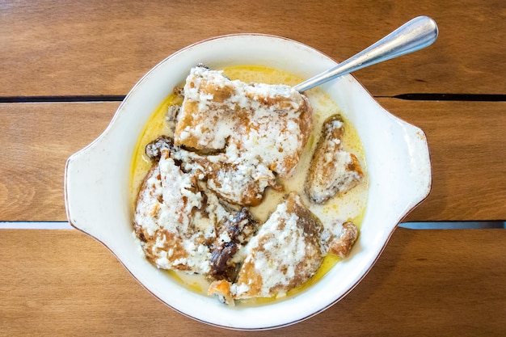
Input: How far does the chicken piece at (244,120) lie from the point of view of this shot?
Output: around 44.9 centimeters
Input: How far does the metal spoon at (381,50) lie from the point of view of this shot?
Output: around 43.3 centimeters
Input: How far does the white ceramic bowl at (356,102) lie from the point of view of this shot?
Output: around 45.5 centimeters
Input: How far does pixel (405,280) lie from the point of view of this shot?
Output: around 47.8 centimeters
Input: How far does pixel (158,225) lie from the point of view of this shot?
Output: around 44.3 centimeters
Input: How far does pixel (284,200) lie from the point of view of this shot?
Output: around 46.0 centimeters
